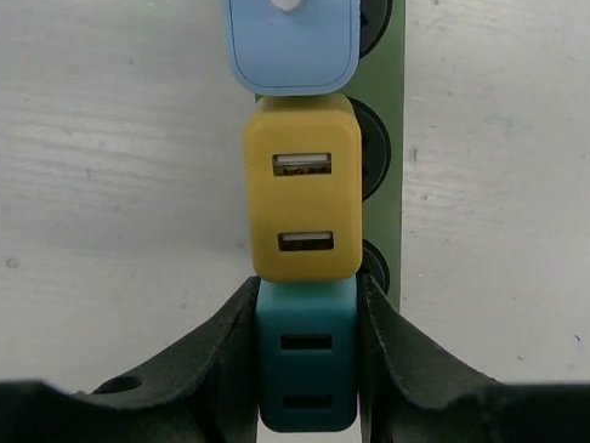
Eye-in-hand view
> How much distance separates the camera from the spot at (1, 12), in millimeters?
Estimated at 157 mm.
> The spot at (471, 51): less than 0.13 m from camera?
No
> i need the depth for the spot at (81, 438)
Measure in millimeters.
About 42 mm from the camera.
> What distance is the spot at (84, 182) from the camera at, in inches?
The spot at (84, 182) sits about 7.1 in away.
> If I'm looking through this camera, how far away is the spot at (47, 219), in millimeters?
Somewhere near 184 mm.
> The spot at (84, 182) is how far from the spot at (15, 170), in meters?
Looks like 0.023 m.
